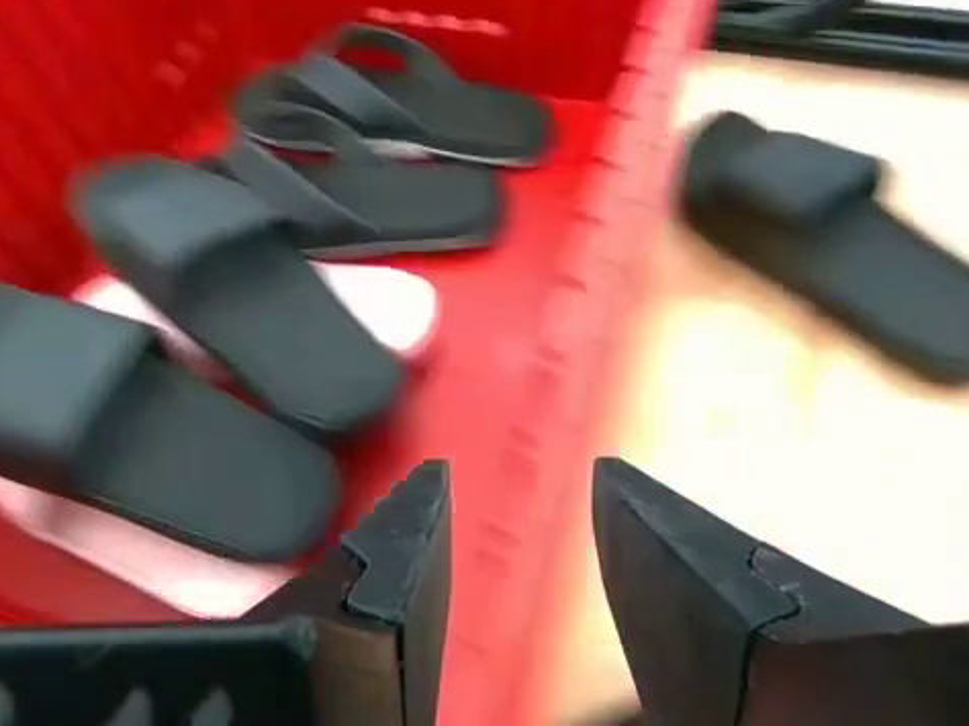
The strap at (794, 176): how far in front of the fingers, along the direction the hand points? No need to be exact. 13 in forward.
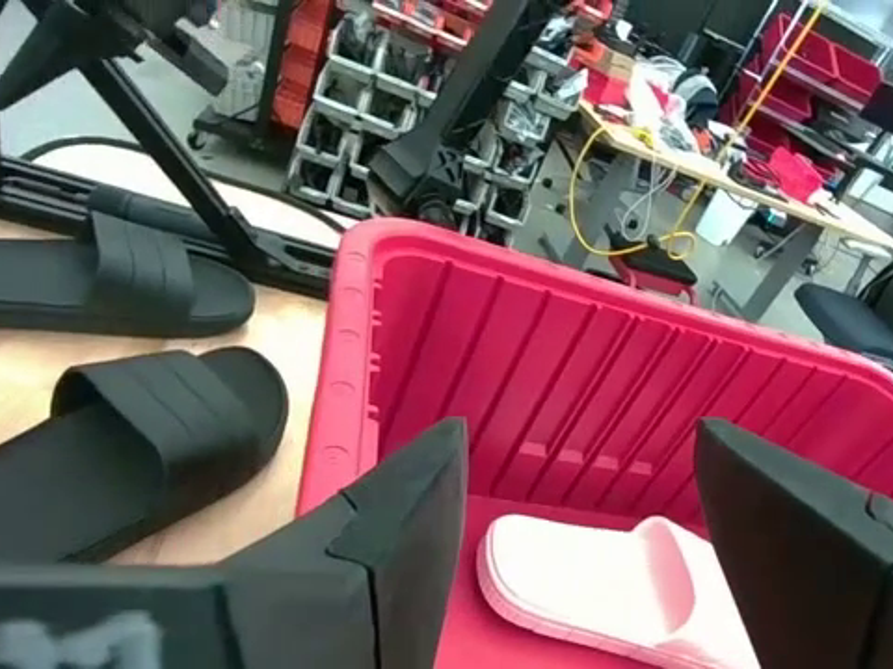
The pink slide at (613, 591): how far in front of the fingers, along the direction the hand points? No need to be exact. 9 in forward.
